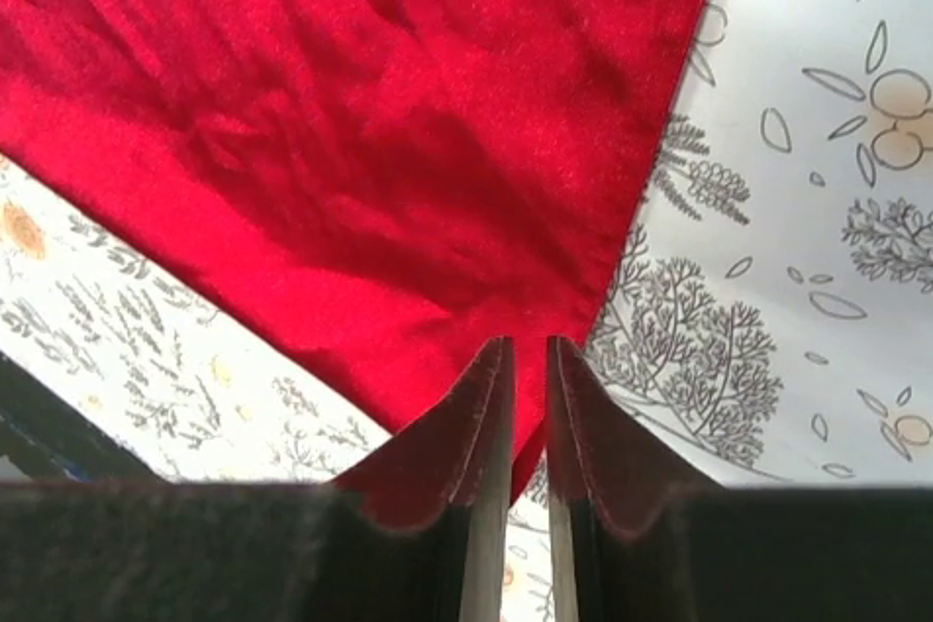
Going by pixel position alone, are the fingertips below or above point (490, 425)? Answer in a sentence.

The fingertips appear above point (490, 425) in the photo.

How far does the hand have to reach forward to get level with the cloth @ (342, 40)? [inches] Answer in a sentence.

Ignoring sideways offset, the cloth @ (342, 40) is ahead of the fingertips along the gripper's axis by 3.2in.

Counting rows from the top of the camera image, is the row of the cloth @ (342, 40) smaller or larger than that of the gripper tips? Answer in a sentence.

The row number is smaller for the cloth @ (342, 40).

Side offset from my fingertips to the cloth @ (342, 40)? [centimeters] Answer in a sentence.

To line the gripper up with the cloth @ (342, 40), it needs to move 4.7cm to the left.

